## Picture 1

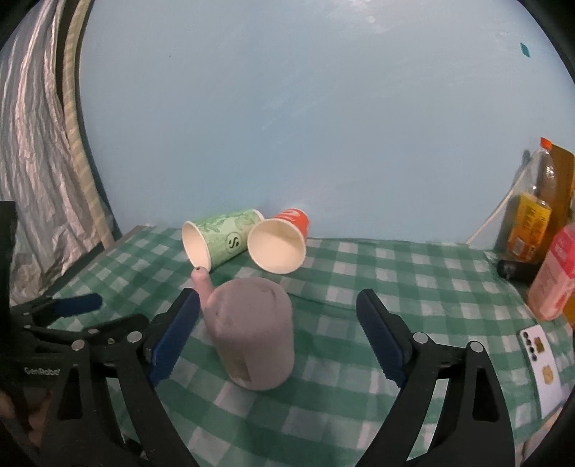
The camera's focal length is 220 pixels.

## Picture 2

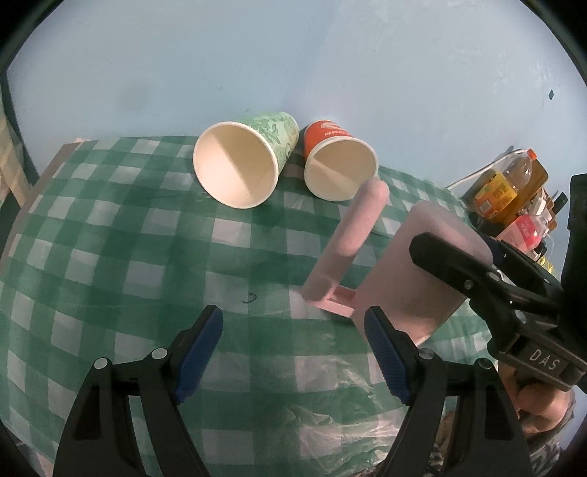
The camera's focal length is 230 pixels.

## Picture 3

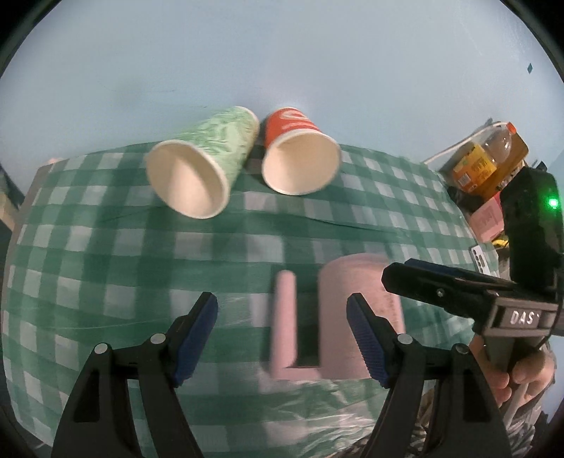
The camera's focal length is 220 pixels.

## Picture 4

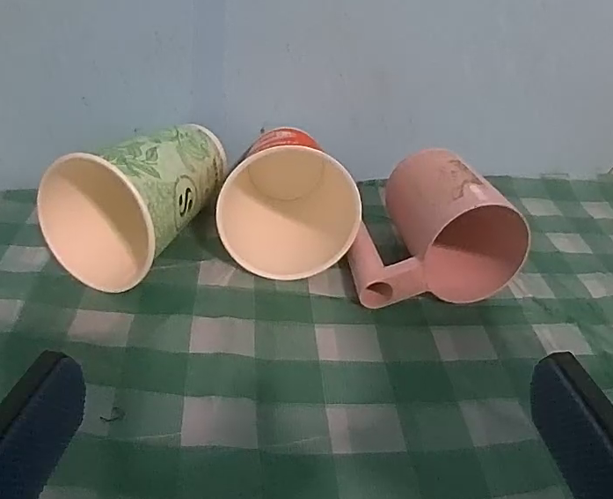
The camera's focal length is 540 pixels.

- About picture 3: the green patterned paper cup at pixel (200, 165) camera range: 22.3 cm
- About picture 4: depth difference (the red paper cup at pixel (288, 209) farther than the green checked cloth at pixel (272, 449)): 14.5 cm
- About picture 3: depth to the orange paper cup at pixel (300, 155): 25.9 cm
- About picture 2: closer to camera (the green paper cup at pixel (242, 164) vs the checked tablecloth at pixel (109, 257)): the checked tablecloth
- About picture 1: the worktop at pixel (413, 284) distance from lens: 28.3 cm
